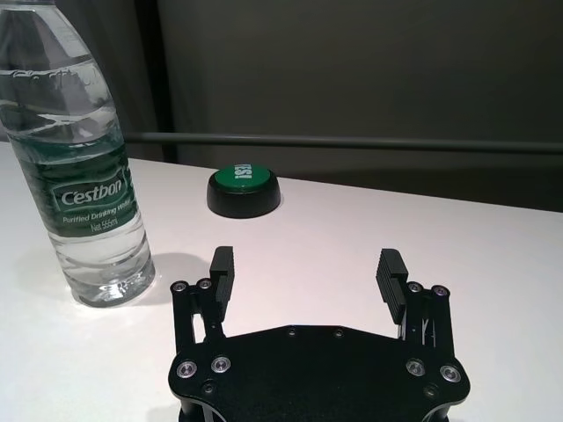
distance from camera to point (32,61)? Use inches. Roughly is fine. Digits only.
7
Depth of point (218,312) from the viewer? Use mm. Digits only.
138
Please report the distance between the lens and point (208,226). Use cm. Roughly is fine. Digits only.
37
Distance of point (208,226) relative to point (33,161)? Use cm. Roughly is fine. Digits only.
19
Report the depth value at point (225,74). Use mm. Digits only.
848
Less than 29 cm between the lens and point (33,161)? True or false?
true
